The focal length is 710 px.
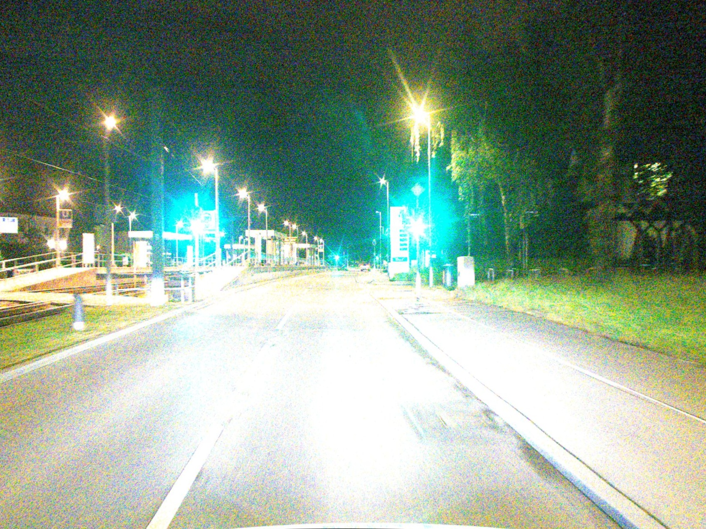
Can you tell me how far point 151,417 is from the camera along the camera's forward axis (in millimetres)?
6536

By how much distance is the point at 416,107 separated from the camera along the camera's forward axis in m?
35.7

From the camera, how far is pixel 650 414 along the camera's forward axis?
21.5 feet

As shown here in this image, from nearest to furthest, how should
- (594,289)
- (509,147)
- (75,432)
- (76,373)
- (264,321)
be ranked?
1. (75,432)
2. (76,373)
3. (594,289)
4. (264,321)
5. (509,147)

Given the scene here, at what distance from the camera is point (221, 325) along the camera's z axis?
15021 millimetres

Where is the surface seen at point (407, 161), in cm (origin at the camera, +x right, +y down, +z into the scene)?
(394, -715, 5172)

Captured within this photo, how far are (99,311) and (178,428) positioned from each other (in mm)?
12482

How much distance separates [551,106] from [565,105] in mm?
1918

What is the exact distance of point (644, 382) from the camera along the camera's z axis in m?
8.16

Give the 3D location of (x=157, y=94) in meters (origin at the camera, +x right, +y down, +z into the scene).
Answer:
(-5.40, -4.49, 19.57)

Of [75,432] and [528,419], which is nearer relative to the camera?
[75,432]

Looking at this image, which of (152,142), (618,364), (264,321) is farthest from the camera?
(152,142)

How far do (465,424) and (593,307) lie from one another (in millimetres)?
8094

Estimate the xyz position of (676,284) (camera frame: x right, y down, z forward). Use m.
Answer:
(6.05, 0.36, 13.45)

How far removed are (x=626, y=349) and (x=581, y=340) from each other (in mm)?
1198

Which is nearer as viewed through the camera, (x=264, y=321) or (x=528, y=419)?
(x=528, y=419)

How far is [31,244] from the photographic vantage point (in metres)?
64.5

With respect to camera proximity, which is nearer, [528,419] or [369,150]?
[528,419]

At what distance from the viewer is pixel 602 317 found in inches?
511

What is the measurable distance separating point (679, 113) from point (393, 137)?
95.3ft

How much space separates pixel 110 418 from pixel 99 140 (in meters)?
14.7

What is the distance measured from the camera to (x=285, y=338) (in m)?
13.2

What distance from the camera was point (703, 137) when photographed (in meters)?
23.0
